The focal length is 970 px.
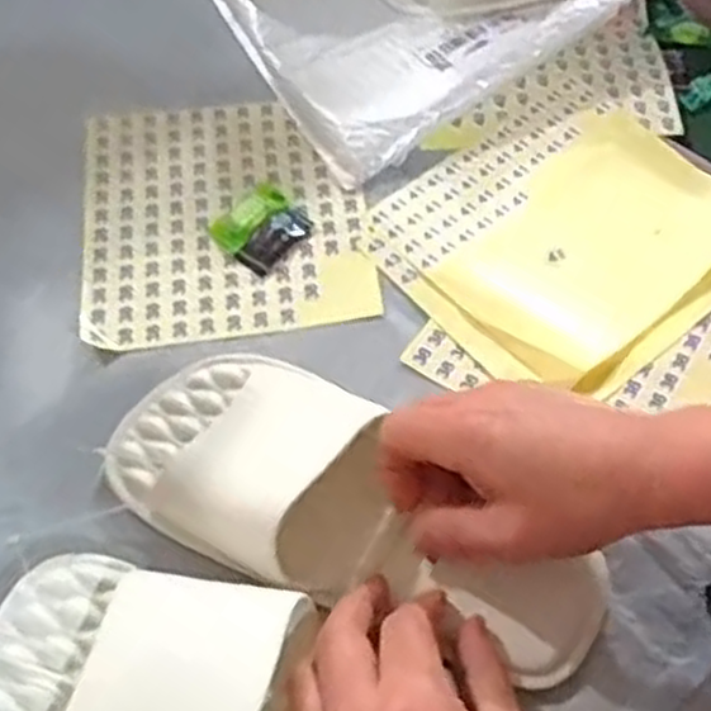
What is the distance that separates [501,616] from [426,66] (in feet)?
1.076

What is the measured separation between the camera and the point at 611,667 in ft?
1.352

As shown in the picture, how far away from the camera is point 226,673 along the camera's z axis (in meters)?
0.388

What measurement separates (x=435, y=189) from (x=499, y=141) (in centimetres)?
5.4

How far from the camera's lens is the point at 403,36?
60.5 cm

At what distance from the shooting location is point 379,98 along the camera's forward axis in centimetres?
56.9

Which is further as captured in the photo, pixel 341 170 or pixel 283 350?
pixel 341 170

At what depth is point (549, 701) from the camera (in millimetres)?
406

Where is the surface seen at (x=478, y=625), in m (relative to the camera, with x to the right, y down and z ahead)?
(0.051, 0.112, 0.403)

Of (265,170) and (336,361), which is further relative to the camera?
(265,170)

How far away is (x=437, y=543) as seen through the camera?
16.16 inches

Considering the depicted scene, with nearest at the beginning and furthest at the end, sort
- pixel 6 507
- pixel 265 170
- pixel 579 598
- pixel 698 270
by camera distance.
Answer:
pixel 579 598
pixel 6 507
pixel 698 270
pixel 265 170

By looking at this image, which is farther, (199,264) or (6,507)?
(199,264)

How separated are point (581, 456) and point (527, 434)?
0.022m

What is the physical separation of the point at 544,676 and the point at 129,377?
0.811 ft

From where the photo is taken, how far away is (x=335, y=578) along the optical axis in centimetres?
43.0

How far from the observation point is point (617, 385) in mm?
480

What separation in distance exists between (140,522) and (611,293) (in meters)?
0.266

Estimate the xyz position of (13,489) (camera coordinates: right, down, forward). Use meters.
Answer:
(-0.161, 0.063, 0.471)

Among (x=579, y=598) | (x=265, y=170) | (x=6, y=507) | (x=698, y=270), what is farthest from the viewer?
(x=265, y=170)

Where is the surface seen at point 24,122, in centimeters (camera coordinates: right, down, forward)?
(-19.7, -14.0, 58.8)

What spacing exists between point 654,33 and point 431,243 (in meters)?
0.226

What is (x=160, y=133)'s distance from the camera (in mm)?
586
